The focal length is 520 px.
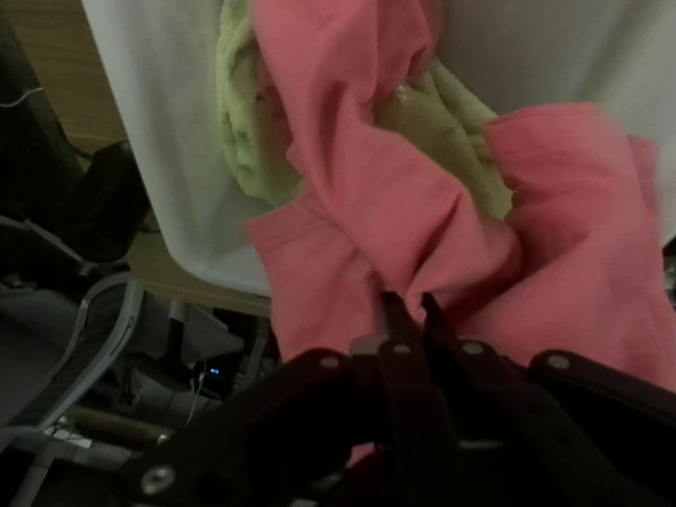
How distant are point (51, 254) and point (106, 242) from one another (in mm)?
2082

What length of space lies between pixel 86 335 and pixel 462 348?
1952 mm

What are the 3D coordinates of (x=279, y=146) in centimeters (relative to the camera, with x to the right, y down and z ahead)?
(-3.7, -6.8, 33.0)

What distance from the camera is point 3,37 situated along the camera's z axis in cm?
159.4

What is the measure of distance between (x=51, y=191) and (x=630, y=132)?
2.40 meters

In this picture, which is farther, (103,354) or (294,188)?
(103,354)

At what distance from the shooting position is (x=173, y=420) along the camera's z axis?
2.85 meters

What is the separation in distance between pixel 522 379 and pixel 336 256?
2.87 inches

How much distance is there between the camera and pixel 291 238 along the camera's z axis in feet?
0.56

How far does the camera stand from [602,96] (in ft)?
0.97

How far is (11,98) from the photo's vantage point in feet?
5.92

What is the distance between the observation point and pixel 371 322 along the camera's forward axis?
0.17 metres

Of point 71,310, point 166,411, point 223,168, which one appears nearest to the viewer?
point 223,168

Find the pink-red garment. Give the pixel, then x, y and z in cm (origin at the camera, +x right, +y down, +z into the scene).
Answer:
(347,177), at (0.3, -2.3, 15.6)

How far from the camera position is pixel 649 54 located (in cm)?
27.0

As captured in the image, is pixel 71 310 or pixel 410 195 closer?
pixel 410 195

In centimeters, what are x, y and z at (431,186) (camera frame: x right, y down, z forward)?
(2.7, -1.9, 15.2)

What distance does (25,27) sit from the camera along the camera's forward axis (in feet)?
2.15
